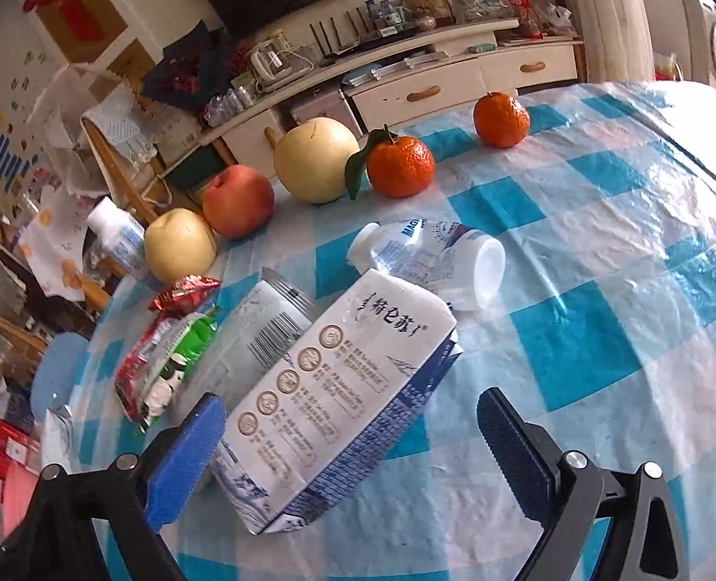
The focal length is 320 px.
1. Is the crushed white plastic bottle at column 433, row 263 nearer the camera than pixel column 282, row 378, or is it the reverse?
pixel column 282, row 378
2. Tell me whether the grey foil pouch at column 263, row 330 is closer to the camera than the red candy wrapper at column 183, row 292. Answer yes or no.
yes
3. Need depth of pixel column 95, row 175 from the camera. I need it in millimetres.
905 millimetres
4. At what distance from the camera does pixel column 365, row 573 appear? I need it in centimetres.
9.6 centimetres
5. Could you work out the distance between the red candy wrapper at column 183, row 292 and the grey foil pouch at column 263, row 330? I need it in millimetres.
119 millimetres
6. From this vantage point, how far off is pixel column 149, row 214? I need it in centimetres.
110.3 centimetres
